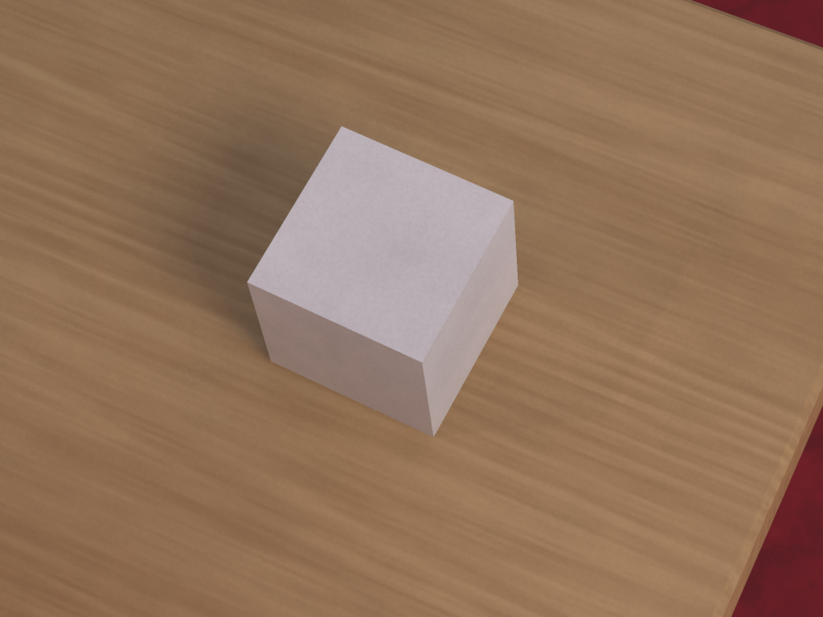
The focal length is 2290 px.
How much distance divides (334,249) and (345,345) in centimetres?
2.0

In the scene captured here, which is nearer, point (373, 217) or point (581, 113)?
point (373, 217)

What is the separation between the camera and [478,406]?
49.8 centimetres

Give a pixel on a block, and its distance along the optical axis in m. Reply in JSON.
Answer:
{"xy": [386, 279], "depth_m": 0.467}

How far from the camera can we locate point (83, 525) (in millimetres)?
492

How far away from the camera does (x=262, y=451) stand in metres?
0.497

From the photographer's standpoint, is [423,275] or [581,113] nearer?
[423,275]

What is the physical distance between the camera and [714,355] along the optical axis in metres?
0.499

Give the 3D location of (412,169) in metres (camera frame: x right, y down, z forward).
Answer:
(0.000, -0.029, 0.477)

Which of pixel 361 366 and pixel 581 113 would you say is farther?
pixel 581 113

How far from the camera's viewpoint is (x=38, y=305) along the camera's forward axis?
51.5cm

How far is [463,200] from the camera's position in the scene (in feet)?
1.553

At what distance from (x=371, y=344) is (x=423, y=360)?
0.012 meters

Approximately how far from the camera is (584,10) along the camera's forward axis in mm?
538

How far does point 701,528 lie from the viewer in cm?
48.3

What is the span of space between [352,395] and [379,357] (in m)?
0.032

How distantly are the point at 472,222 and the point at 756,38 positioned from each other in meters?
0.101

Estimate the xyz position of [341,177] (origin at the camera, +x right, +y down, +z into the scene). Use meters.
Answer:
(-0.014, -0.027, 0.477)
